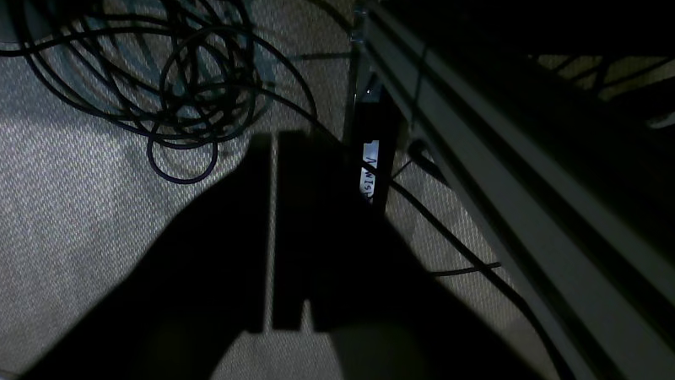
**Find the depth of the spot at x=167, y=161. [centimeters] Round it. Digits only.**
76

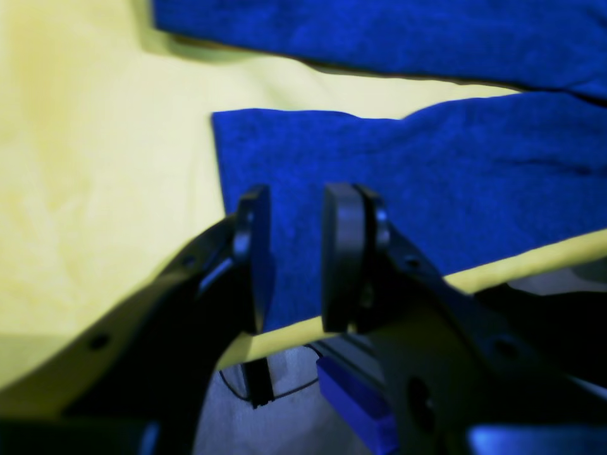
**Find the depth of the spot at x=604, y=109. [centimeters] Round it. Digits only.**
27

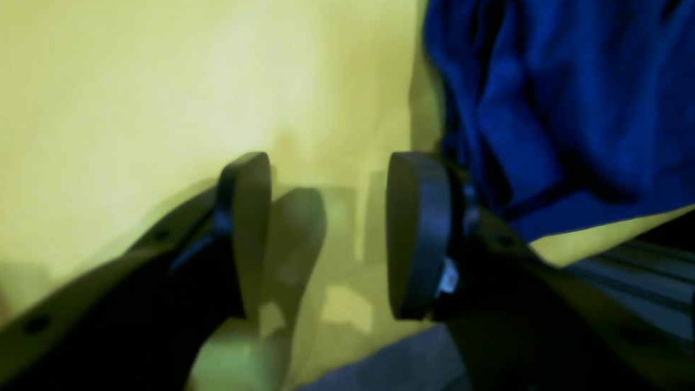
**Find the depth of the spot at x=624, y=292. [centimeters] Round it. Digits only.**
33

